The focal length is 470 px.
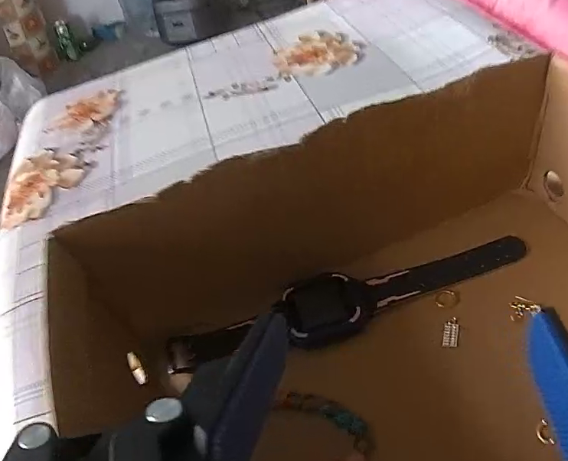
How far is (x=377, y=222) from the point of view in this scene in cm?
27.6

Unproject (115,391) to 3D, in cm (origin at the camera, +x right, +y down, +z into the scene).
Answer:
(-8.3, 7.5, 20.5)

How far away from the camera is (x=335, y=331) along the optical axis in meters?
0.259

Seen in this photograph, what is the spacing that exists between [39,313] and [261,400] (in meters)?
0.296

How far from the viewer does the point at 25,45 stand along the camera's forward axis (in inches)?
61.24

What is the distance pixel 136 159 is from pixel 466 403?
34.8cm

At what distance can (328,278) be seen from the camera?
27.8cm

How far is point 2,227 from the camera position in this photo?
0.407 metres

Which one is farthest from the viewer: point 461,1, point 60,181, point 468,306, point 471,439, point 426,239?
point 461,1

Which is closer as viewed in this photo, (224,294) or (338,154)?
(338,154)

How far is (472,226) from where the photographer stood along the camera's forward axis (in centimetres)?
29.6

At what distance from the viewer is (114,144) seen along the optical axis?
0.452 metres

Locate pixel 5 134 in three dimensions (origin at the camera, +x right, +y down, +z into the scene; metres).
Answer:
(-0.928, -0.285, 1.321)

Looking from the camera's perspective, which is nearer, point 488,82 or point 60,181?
point 488,82

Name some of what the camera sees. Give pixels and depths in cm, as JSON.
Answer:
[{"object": "tiny silver charm", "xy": [451, 333], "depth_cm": 25.3}, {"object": "small pale oval bead", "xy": [135, 368], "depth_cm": 25.2}, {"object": "long strap", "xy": [325, 301], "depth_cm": 26.9}]

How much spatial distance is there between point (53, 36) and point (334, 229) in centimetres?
190.4

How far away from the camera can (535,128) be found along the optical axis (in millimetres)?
268

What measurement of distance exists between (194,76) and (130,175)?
0.545 ft
